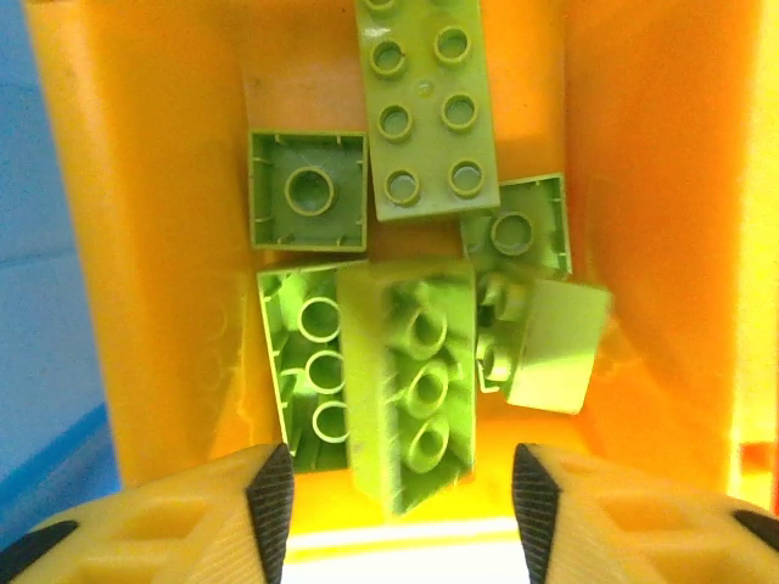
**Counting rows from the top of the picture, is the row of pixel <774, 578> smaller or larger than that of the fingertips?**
larger

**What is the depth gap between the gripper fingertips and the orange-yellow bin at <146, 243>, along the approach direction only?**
about 0.009 metres

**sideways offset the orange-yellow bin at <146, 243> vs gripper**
left by 0.045 metres

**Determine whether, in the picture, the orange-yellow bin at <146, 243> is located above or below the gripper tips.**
above

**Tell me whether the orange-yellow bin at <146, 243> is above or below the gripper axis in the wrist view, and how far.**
up by 0.043 metres

